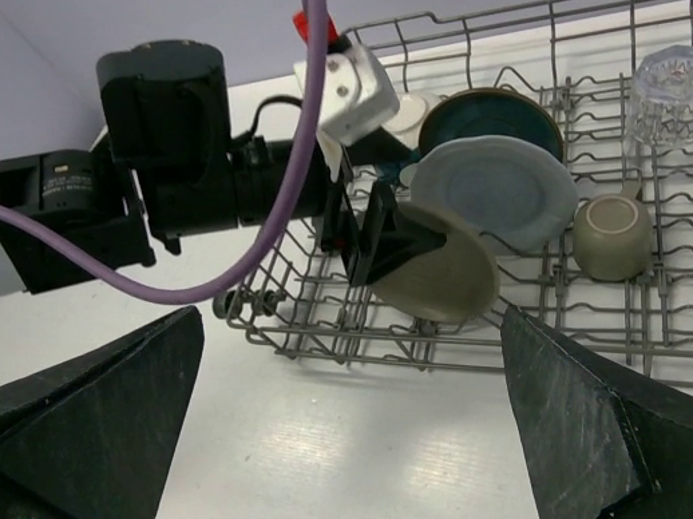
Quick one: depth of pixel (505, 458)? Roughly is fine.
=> Around 42 cm.
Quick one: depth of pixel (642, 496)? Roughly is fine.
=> Around 7 cm.
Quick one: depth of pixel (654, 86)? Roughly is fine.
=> Around 44 cm.
